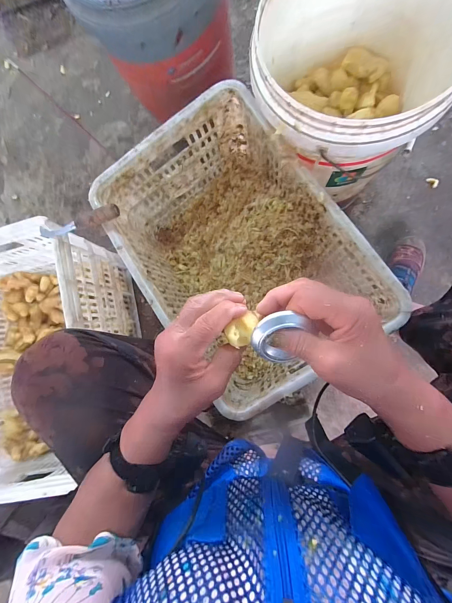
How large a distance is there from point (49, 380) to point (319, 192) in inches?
18.47

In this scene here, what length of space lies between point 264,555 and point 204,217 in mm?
663

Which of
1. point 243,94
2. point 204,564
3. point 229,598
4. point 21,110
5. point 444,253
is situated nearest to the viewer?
point 229,598

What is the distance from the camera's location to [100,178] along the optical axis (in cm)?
49.4

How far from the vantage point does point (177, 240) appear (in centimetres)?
73.8

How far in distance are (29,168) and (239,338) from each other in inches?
39.83

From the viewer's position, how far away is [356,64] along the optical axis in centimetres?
50.2

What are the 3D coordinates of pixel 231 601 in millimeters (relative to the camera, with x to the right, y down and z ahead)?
(4, 218, 188)

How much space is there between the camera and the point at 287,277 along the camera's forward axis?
620mm

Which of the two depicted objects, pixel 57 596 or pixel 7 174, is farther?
pixel 7 174

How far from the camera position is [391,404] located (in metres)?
0.21

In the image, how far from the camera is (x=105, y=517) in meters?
0.28

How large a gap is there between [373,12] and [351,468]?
0.75m

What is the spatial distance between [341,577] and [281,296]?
0.23m

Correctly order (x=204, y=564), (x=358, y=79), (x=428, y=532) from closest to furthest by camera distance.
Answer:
(x=204, y=564) < (x=428, y=532) < (x=358, y=79)

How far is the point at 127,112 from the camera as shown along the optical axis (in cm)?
79.7

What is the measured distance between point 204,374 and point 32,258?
64.4 cm

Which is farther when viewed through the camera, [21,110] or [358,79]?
[21,110]

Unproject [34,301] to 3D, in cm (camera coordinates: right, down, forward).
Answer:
(-54.5, 0.1, 73.6)

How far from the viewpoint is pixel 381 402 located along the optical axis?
212 millimetres

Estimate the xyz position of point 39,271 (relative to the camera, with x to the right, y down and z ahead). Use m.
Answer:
(-0.539, -0.087, 0.748)

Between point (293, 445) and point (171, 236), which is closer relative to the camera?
point (293, 445)

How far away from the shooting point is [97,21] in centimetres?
44.1
